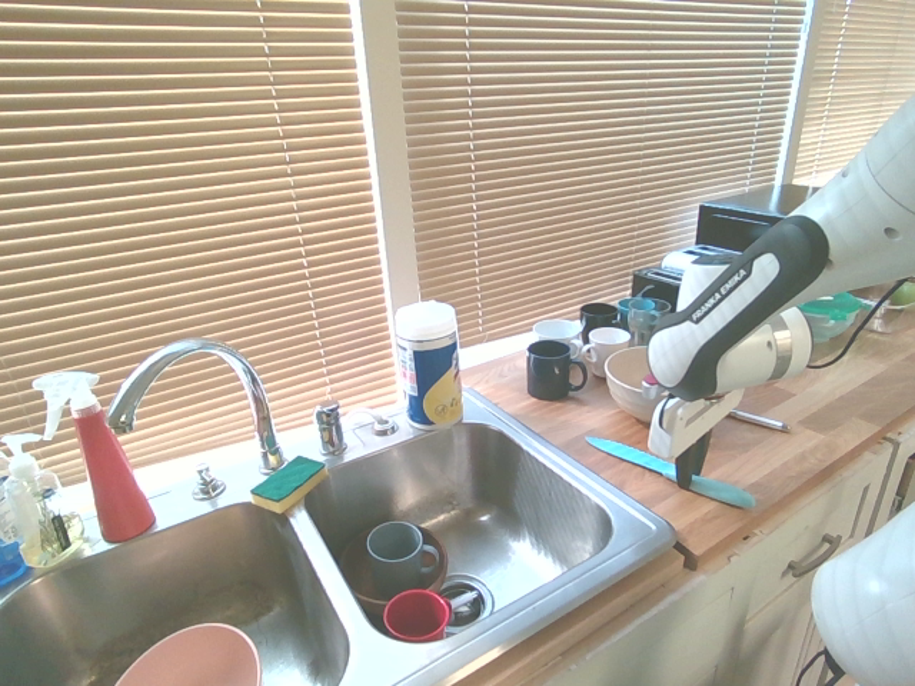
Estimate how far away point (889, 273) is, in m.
0.46
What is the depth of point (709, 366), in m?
0.58
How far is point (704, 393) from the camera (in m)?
0.61
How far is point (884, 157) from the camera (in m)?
0.42
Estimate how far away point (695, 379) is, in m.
0.60
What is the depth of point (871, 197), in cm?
43.7
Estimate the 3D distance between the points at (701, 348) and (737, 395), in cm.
30.5
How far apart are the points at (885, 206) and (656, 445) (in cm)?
40.1
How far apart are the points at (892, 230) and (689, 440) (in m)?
0.40
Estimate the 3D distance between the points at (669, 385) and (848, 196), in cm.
25.2
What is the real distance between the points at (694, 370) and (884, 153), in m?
0.25
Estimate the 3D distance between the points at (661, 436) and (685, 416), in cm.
4.1
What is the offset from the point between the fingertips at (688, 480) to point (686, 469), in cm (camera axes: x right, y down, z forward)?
-1.8, -2.6, -4.0
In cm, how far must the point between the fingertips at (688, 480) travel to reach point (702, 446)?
6.1
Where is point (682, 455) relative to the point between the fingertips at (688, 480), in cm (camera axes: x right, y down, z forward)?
-2.8, -4.8, -4.8
